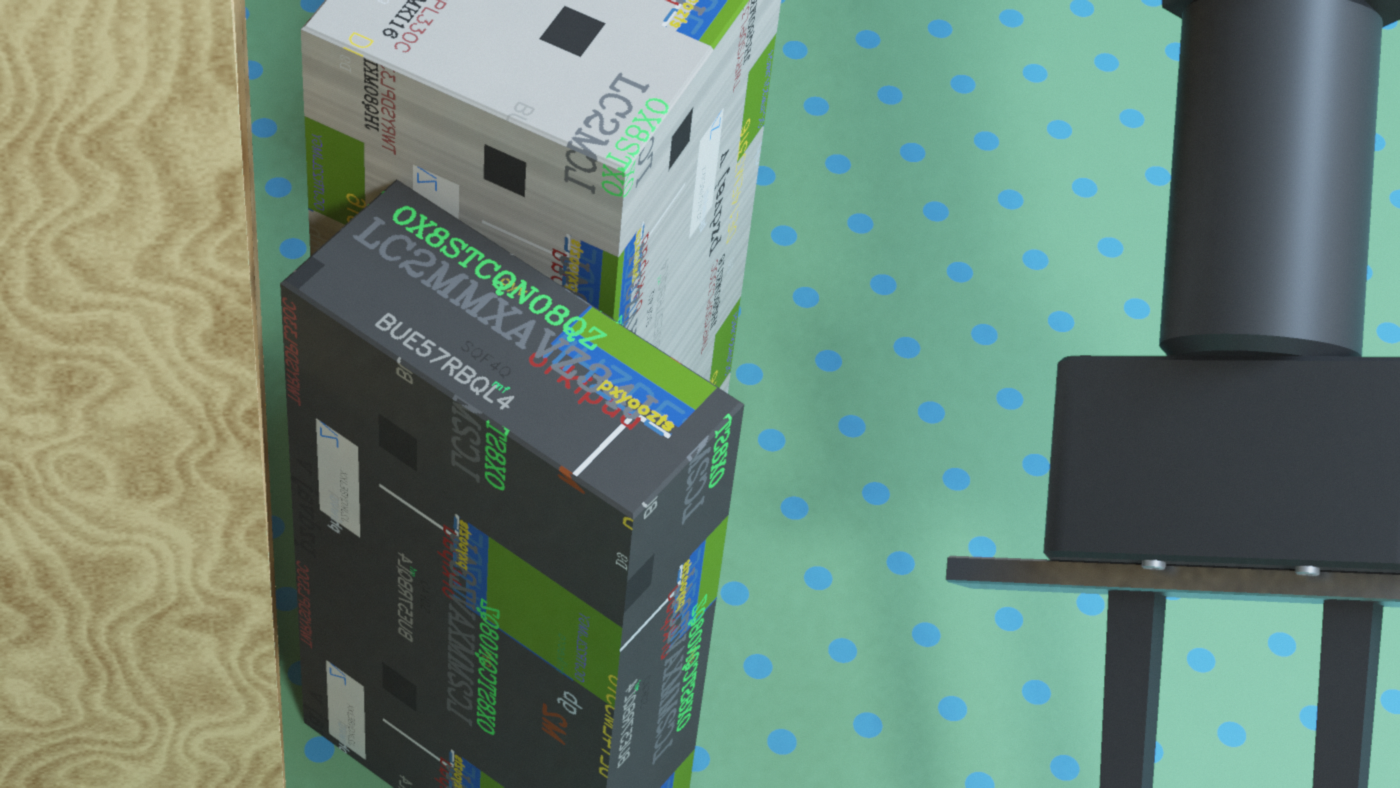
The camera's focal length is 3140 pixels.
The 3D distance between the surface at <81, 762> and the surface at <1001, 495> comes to 32.3 cm.
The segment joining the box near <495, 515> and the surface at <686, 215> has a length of 8.3 cm.
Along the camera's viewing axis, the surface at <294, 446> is 70.2 cm out.
